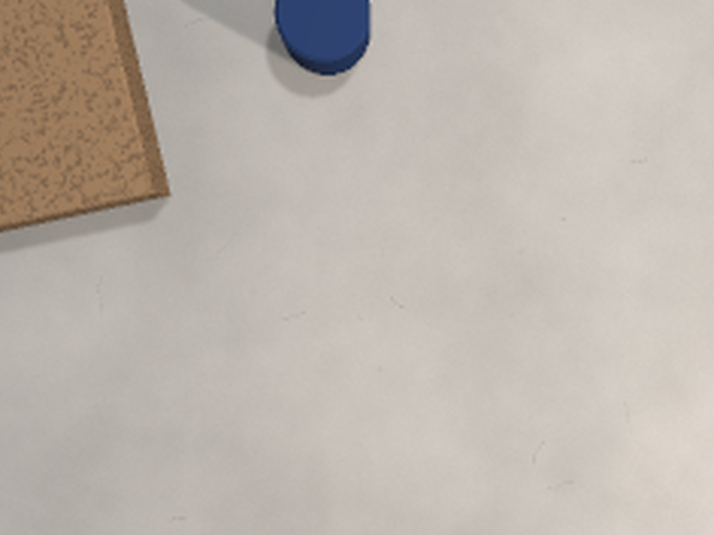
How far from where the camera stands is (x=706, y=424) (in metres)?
0.34

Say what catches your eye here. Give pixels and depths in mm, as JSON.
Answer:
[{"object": "cylinder", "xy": [325, 19], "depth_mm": 307}]

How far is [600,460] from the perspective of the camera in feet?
1.12

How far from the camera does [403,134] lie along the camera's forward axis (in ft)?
1.10

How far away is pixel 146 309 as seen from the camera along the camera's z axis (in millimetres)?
340

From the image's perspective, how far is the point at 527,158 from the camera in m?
0.34

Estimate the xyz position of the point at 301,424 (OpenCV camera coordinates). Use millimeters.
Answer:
(-19, 54, 341)

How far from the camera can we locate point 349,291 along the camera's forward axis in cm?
33.9

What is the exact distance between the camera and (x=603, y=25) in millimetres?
335

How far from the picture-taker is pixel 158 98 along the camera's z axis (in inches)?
13.28
